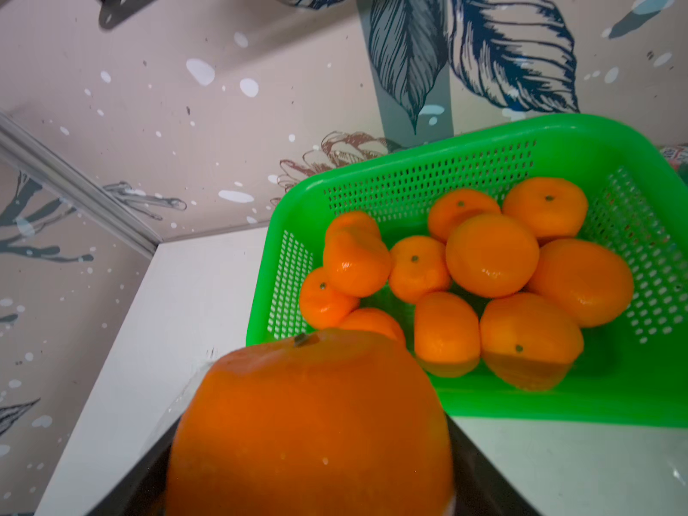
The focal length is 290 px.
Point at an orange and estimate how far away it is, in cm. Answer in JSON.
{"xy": [581, 276], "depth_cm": 24.5}
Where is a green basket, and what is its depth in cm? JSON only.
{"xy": [647, 375], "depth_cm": 23.1}
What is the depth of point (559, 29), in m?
0.287
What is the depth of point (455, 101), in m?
0.355
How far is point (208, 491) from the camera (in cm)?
6.0
